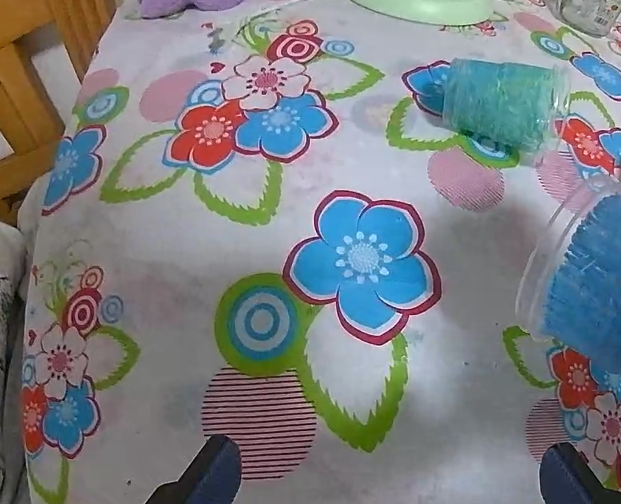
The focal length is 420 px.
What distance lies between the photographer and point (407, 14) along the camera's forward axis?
37.4 cm

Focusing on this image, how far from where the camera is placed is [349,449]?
183 mm

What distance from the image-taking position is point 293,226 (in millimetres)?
247

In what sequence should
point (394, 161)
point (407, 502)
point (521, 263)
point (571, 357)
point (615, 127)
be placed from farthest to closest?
1. point (615, 127)
2. point (394, 161)
3. point (521, 263)
4. point (571, 357)
5. point (407, 502)

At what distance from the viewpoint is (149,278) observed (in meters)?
0.232

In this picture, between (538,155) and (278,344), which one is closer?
(278,344)

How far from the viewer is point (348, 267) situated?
9.14 inches

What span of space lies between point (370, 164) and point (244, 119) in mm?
100

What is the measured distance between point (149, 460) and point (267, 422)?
6.6 centimetres

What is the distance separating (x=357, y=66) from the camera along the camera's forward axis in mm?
328

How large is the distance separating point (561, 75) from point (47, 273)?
0.358m

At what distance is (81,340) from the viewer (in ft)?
0.704

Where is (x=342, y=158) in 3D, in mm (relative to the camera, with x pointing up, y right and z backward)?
(62, 20, -274)

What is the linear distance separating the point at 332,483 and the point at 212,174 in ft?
0.655

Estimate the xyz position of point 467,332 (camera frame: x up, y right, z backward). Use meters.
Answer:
(-0.042, 0.084, -0.211)

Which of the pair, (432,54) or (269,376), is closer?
(269,376)

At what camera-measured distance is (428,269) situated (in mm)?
231

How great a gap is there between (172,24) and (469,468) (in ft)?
1.539

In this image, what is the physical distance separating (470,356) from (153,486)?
0.179 m

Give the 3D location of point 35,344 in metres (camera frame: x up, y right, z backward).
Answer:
(-0.046, -0.172, -0.214)

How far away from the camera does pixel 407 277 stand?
228 millimetres

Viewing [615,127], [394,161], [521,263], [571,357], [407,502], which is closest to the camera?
[407,502]

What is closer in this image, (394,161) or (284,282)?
(284,282)
